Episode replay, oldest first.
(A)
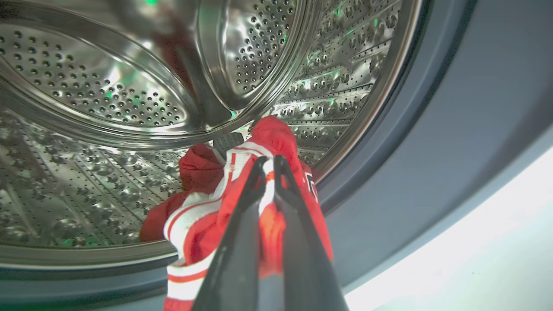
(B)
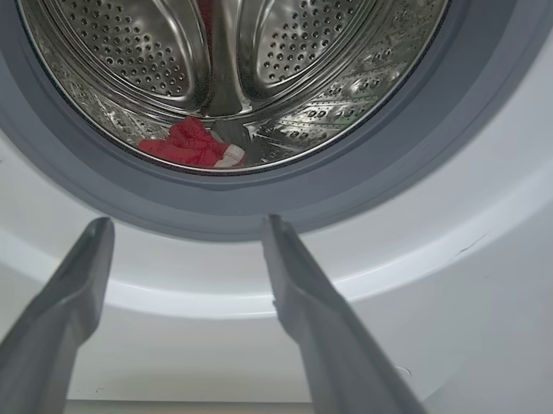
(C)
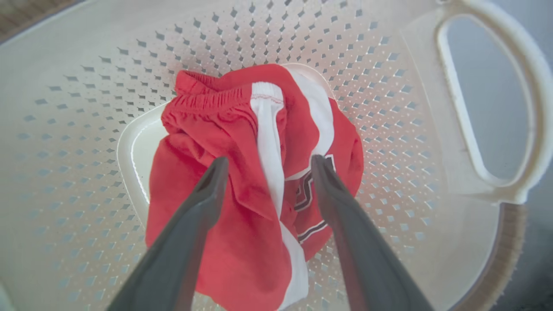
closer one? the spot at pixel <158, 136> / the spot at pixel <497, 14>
The nearer one is the spot at pixel <497, 14>.
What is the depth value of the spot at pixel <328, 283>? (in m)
The camera is 0.173 meters from the spot at pixel <328, 283>.
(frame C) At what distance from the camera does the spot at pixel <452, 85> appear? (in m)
0.136 meters or so.
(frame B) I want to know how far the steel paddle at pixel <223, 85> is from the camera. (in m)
That's 0.624 meters.
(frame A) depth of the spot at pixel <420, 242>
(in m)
Somewhere near 0.146 meters.
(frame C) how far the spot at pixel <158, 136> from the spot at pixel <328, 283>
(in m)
That's roughly 0.221 meters.
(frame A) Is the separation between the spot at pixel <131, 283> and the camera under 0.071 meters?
No
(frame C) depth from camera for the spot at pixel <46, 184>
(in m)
0.139 meters, roughly.
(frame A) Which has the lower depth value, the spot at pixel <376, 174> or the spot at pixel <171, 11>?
I'd say the spot at pixel <376, 174>.
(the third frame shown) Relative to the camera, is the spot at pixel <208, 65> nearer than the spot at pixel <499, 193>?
No
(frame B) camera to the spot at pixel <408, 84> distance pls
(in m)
0.313 meters from the camera.
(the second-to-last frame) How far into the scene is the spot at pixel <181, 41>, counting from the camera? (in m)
0.560 meters from the camera.
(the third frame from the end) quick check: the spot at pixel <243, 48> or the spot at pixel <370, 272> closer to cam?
The spot at pixel <370, 272> is in front.
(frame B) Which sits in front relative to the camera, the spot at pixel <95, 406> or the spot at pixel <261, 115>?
The spot at pixel <95, 406>, I think.
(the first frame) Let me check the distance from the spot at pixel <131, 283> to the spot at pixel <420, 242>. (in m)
I get 0.223 meters.
